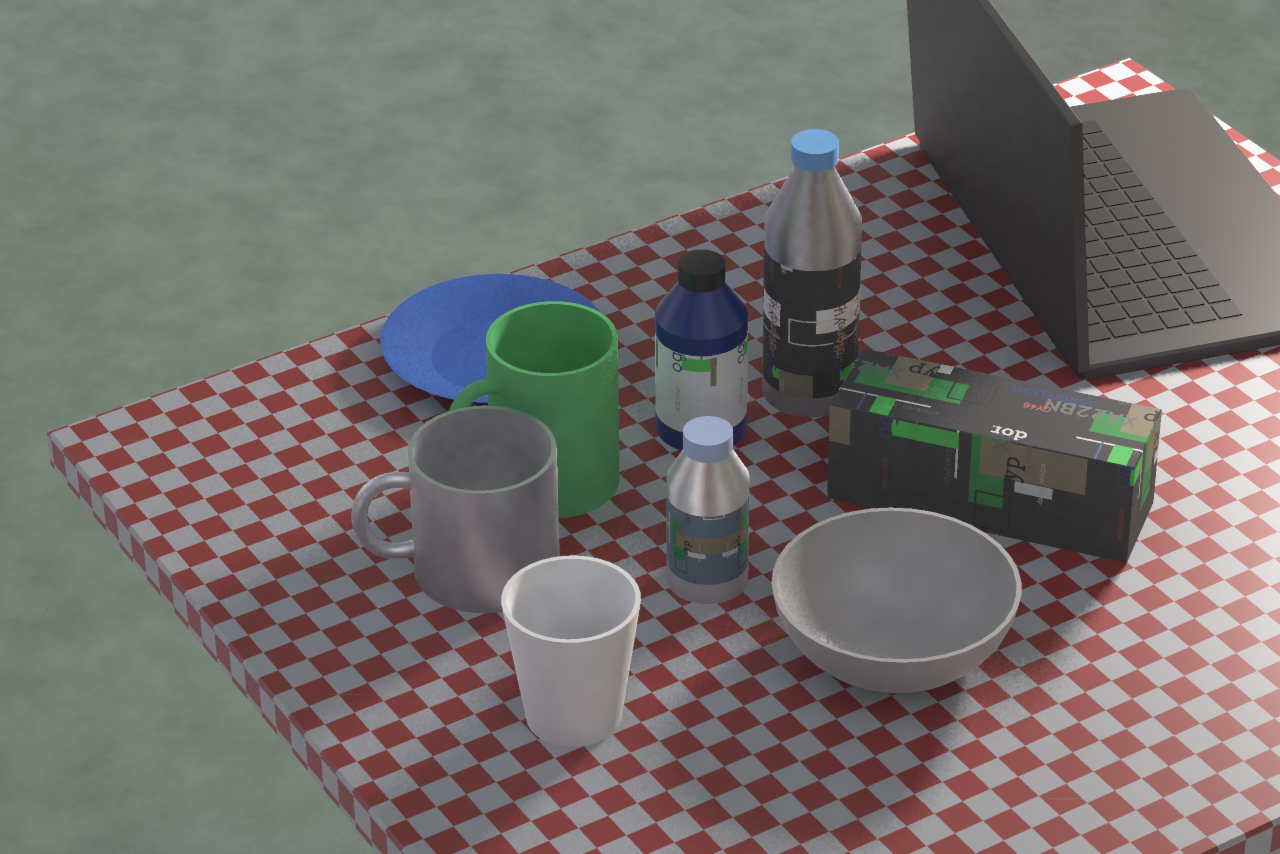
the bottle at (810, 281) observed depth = 7.7 ft
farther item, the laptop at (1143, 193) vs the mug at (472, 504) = The laptop
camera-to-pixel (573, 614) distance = 7.1 ft
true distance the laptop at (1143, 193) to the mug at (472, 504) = 2.1 ft
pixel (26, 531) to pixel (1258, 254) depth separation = 2.9 ft
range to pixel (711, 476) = 7.3 ft
